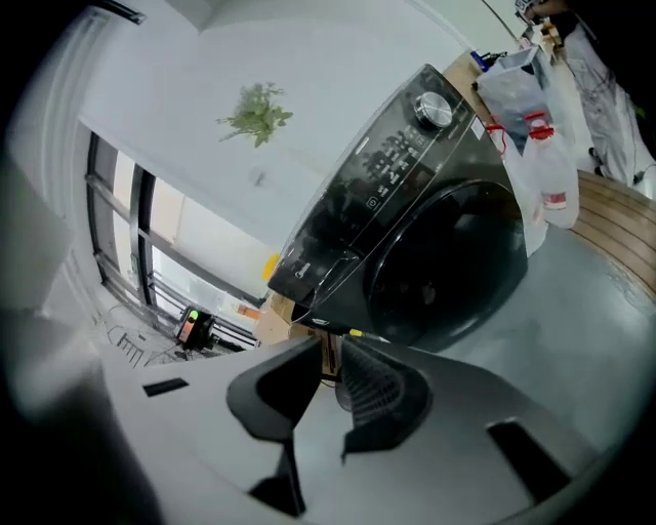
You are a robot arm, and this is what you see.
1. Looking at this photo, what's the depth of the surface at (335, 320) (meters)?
~0.414 m
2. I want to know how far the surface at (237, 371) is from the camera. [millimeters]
~49 mm
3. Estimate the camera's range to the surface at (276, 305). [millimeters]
~1301 mm
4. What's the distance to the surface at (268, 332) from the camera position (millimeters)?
~1331 mm
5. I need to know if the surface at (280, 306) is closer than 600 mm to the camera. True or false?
false
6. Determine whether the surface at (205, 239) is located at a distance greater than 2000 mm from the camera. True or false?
false
